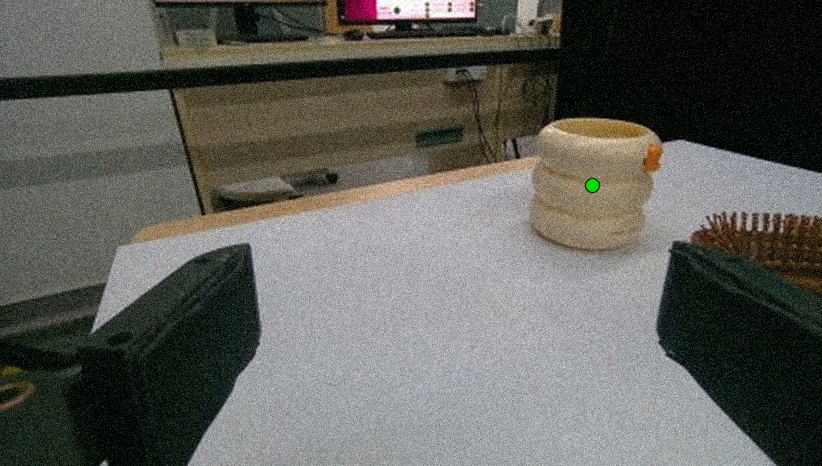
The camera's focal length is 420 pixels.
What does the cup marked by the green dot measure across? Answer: 9.7 centimetres
